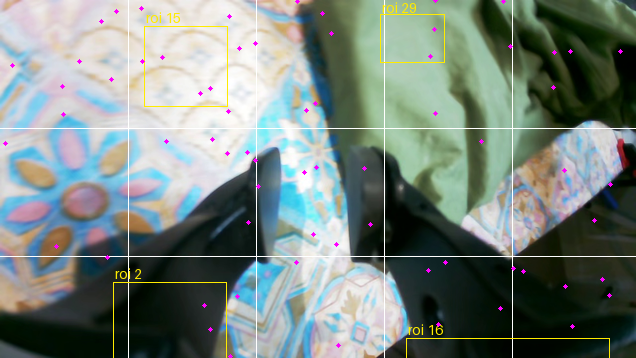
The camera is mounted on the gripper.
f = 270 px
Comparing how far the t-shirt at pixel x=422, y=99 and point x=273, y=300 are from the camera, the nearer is point x=273, y=300.
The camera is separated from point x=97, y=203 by five inches.
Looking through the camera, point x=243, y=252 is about four inches away.
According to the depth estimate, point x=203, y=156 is six inches from the camera.
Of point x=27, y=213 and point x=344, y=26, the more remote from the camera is point x=344, y=26.
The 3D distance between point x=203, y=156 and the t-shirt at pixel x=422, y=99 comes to six inches.
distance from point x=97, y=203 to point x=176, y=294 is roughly four inches
